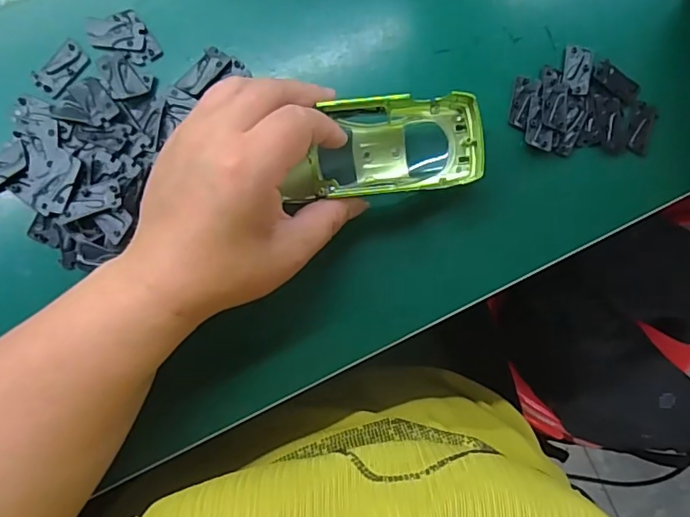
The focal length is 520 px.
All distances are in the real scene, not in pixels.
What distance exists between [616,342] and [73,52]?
551mm

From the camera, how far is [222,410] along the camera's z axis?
31.5cm

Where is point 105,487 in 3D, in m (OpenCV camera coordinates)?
(-0.128, 0.123, 0.291)

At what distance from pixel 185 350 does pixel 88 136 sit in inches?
5.37

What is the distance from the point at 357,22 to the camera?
1.118ft

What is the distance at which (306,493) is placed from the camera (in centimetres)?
22.6

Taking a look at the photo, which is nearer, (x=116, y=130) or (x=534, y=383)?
(x=116, y=130)

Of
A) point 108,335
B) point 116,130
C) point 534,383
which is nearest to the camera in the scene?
point 108,335

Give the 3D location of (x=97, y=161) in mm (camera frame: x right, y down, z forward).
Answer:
(-140, -55, 310)

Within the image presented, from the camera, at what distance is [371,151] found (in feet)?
1.061

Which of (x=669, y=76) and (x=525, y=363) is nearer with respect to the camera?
(x=669, y=76)

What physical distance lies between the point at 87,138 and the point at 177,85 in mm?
60

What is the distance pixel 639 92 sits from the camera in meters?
0.334

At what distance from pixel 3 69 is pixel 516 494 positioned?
0.352 metres

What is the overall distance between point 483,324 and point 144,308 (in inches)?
17.17

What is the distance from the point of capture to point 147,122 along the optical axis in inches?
12.45

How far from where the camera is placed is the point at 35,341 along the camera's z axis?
259 mm

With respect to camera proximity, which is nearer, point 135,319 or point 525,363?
point 135,319

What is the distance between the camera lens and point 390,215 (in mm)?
325

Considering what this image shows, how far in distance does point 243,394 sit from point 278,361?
0.091 ft

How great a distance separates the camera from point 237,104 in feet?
0.850

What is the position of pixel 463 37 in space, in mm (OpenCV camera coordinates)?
(78, -145, 339)

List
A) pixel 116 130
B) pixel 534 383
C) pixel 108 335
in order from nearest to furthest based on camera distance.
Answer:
1. pixel 108 335
2. pixel 116 130
3. pixel 534 383
